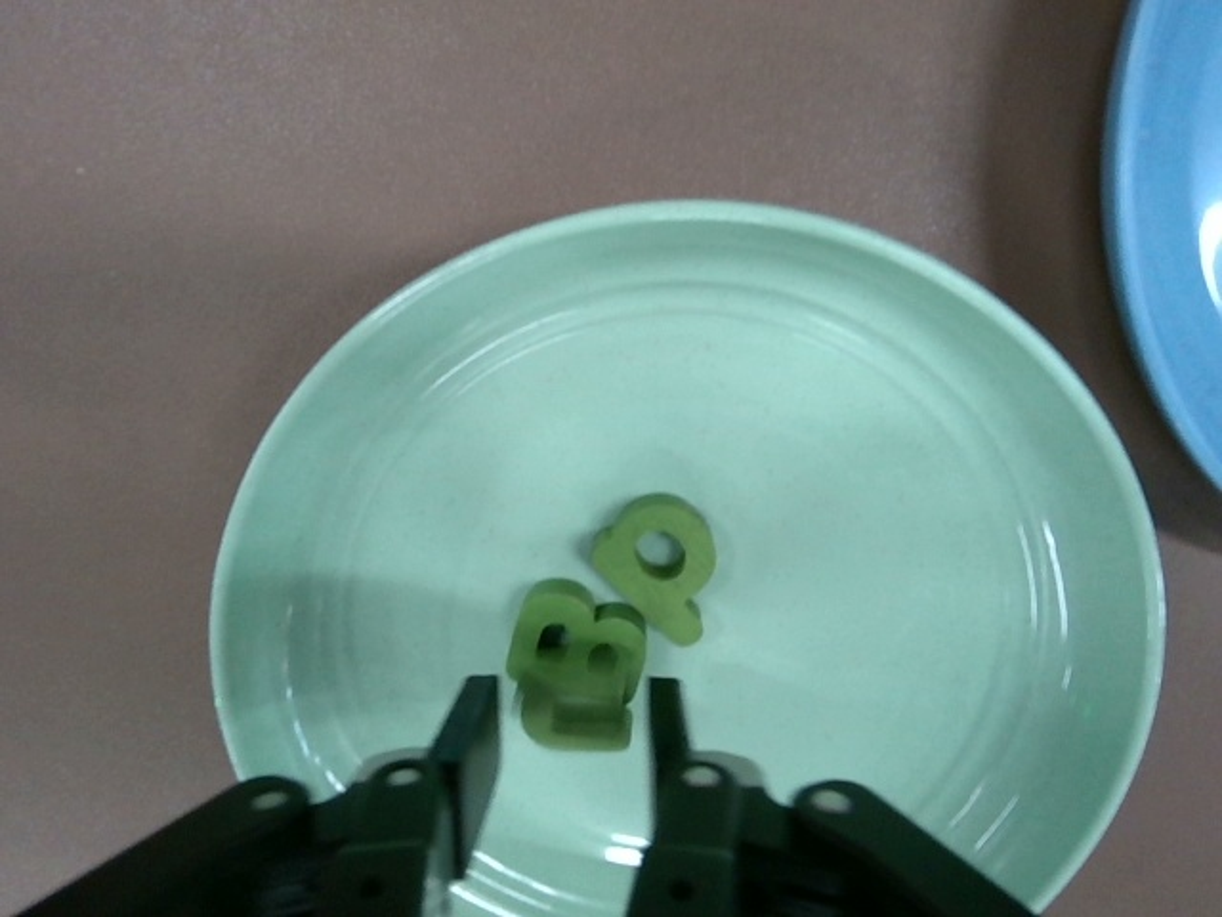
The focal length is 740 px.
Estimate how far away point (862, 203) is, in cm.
15.5
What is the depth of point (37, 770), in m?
0.193
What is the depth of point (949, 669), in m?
0.177
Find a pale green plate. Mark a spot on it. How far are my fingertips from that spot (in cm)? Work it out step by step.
Where the fingertips would meet: at (570, 746), depth ≈ 16.4 cm
Pale green plate: at (860, 384), depth ≈ 15.7 cm
Forward = object depth − fingertip depth = 15.7 − 16.4 = -0.7 cm
Right of the fingertips ≈ 6.2 cm
Down from the fingertips ≈ -8.0 cm
Total distance = √(forward² + right² + down²) = √((-0.7)² + 6.2² + (-8.0)²) = 10.1 cm
